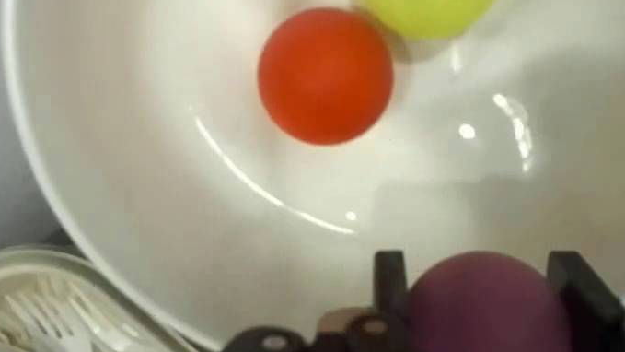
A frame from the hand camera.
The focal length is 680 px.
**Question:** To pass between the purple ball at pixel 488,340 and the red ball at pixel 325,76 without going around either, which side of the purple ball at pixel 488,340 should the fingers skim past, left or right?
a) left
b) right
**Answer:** a

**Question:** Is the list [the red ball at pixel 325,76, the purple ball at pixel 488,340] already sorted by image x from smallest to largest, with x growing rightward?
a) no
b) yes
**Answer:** b

